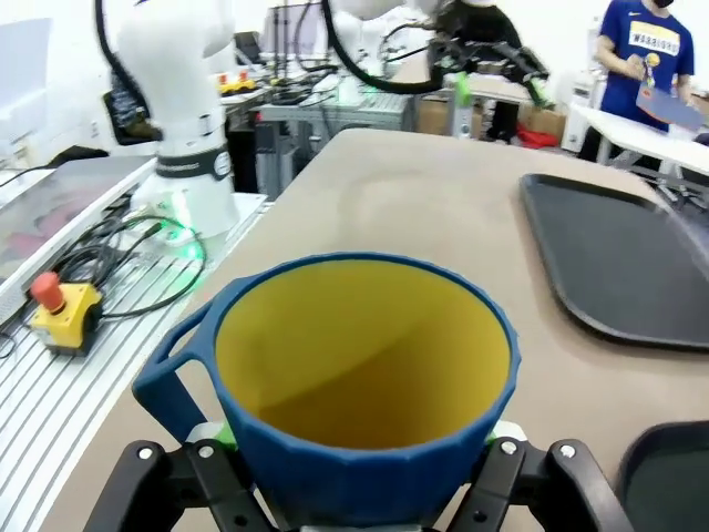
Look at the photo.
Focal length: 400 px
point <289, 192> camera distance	0.487 metres
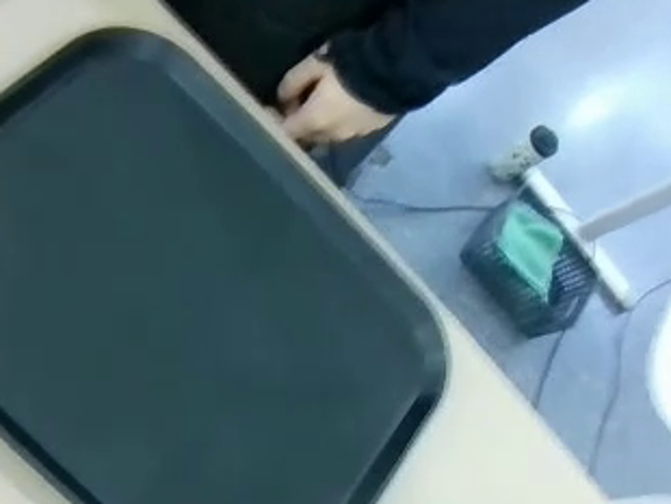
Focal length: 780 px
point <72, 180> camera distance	0.458 metres
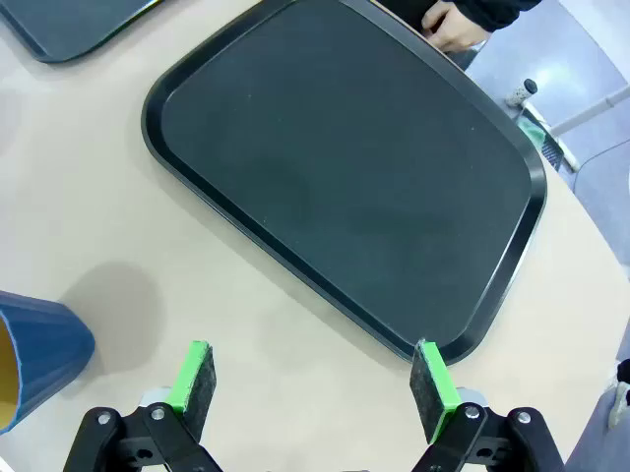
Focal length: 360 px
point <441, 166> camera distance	0.303 metres
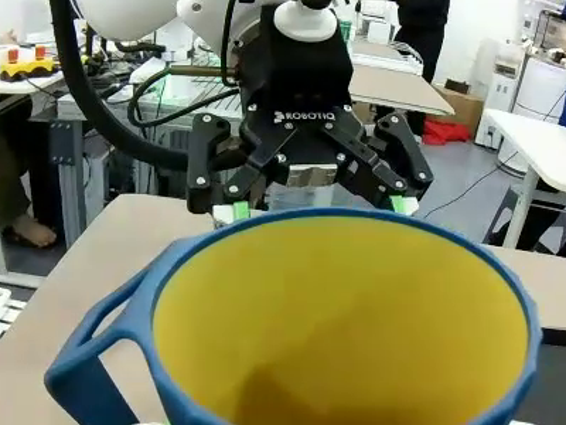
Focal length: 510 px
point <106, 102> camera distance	1.441 metres
